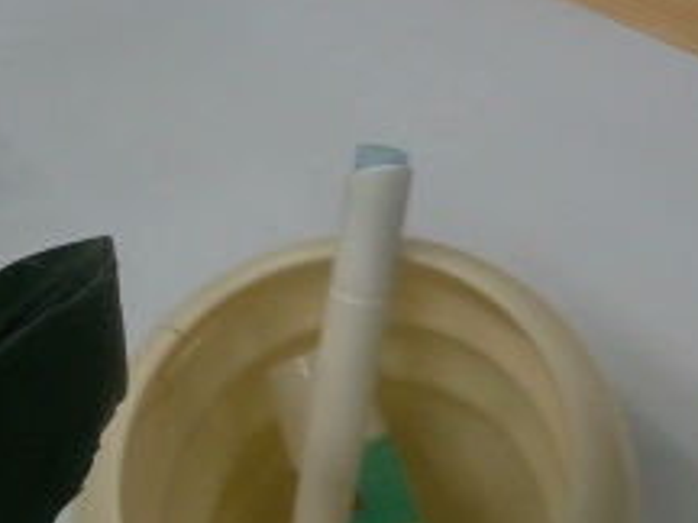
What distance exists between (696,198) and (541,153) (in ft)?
0.208

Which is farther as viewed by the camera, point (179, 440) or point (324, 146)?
point (324, 146)

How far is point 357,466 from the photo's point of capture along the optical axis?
149 mm

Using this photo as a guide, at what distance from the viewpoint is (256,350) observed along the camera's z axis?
16.7 cm

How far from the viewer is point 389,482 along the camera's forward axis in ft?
0.552

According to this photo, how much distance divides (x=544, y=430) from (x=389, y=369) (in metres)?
0.057

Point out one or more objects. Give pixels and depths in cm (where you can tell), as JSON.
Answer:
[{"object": "pen", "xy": [347, 389], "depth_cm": 14.2}, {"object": "pot", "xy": [486, 427]}]

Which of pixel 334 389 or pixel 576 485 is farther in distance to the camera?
pixel 334 389

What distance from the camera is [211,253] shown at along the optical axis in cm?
28.0

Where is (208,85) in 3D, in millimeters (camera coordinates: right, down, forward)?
(-68, -86, 343)

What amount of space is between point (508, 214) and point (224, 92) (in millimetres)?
153

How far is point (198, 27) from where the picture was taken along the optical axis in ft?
1.226

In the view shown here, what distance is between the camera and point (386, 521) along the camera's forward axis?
0.542 ft

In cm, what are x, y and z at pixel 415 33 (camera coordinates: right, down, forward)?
(3.4, -11.5, 34.7)

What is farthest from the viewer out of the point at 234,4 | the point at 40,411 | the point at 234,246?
the point at 234,4

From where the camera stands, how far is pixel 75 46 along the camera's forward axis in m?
0.376

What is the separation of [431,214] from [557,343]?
0.151 m

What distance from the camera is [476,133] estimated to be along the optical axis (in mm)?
300
